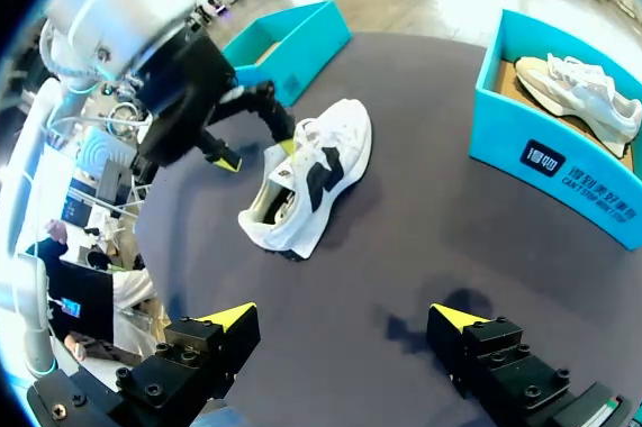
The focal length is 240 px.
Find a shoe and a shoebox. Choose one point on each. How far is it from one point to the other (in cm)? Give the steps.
Shoe: pixel (285, 220), depth ≈ 30.9 cm
Shoebox: pixel (526, 154), depth ≈ 22.9 cm
Offset in the image plane ≈ 32.5 cm
Depth offset = 30.9 - 22.9 = 8.0 cm
Straight-line distance = √(offset in the image plane² + depth offset²) = √(32.5² + 8.0²) = 33.5 cm
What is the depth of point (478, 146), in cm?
28.8
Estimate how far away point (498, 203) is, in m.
0.29
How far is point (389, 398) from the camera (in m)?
0.27
